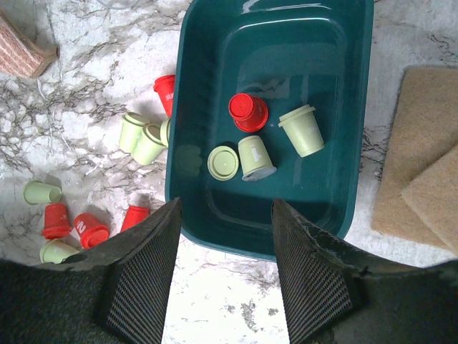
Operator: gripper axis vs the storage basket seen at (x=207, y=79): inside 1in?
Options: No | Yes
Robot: No
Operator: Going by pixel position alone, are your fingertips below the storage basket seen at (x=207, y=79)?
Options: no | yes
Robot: yes
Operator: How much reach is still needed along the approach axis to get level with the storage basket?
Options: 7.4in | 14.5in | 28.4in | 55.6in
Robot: 7.4in
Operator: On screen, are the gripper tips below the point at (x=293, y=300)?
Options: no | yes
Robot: no
